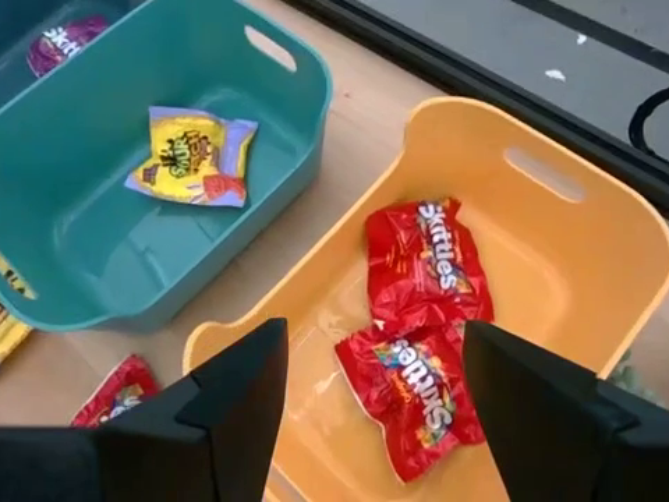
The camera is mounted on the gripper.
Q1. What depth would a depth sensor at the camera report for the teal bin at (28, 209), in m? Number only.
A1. 0.287

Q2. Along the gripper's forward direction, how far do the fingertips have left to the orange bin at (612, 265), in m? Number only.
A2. 0.116

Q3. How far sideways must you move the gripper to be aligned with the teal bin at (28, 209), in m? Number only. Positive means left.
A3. +0.206

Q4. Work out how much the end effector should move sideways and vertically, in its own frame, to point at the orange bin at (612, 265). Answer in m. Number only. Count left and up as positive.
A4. -0.132, -0.029

